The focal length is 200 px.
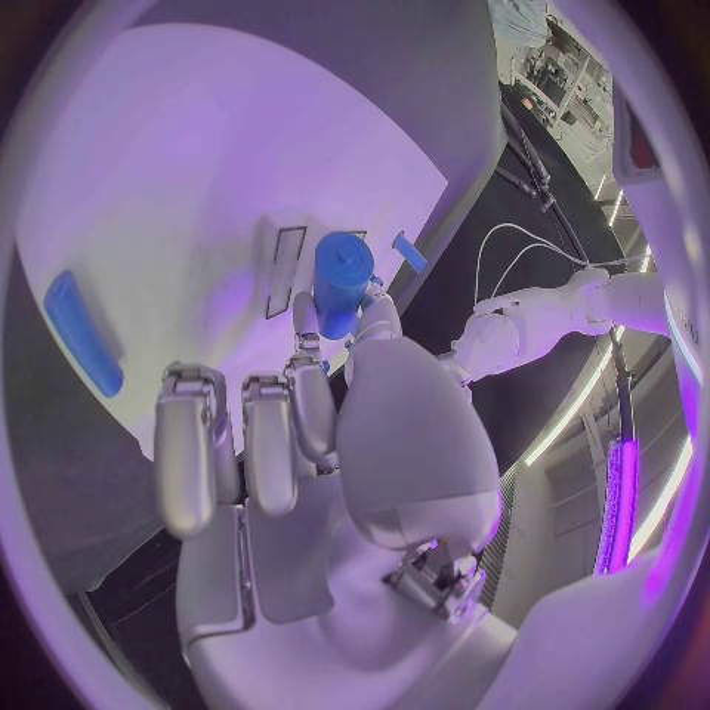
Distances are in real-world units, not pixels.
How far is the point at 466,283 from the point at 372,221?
62.0 cm

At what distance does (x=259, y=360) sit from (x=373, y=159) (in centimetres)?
16.2

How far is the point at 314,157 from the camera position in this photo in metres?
0.085

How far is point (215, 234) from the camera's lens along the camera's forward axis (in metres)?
0.074

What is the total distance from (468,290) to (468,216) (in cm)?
21.0

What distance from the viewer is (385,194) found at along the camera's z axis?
0.495ft

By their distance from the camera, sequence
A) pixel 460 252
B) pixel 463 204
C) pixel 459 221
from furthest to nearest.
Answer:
pixel 460 252 → pixel 459 221 → pixel 463 204

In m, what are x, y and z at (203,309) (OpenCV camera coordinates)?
(-0.080, -0.020, 0.093)

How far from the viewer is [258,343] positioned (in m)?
0.156

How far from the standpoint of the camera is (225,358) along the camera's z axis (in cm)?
13.3

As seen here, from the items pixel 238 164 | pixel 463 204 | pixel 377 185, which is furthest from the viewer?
pixel 463 204

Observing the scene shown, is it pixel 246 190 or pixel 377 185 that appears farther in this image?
pixel 377 185

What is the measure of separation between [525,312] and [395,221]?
279mm

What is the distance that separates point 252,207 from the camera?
80 mm

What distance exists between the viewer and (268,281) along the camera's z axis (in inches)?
4.29

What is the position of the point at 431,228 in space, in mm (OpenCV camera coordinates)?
(155, -187, 324)

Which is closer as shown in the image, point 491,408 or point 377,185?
point 377,185

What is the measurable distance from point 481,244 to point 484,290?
0.129 m

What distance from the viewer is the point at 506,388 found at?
29.73 inches

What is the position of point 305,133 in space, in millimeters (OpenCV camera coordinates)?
(-20, -85, 72)

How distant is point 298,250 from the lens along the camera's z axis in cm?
10.8

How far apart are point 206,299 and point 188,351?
0.032m

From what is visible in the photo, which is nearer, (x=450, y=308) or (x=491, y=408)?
(x=450, y=308)
